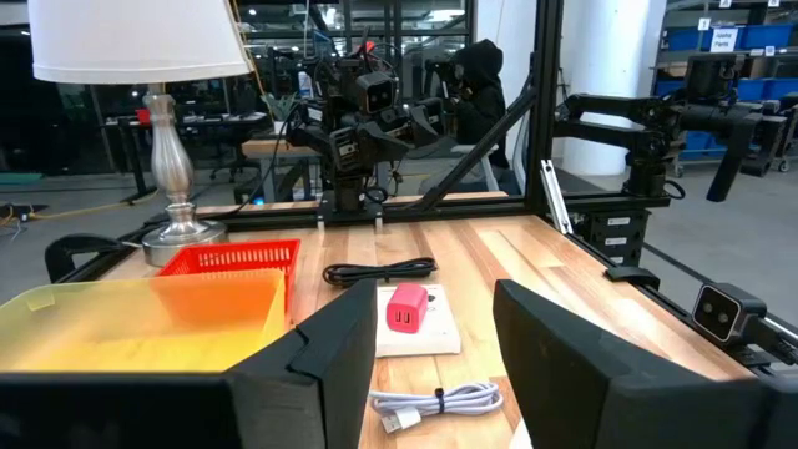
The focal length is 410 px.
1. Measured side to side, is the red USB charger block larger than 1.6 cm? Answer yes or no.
Yes.
